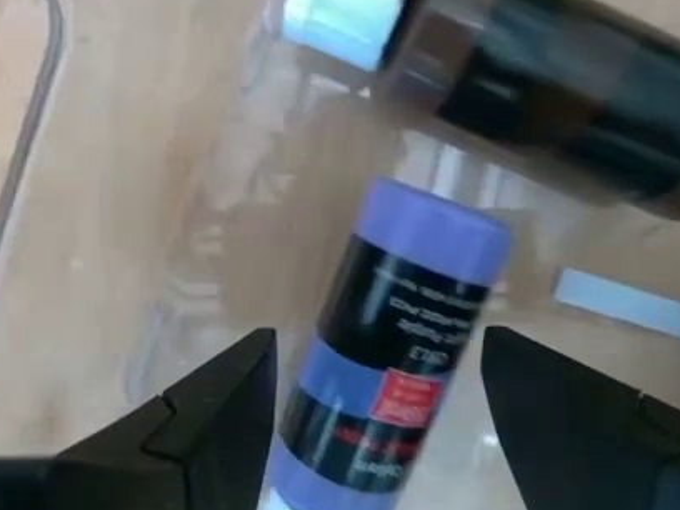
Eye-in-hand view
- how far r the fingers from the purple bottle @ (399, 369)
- approx 0.3 inches
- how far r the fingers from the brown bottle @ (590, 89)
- approx 2.5 inches
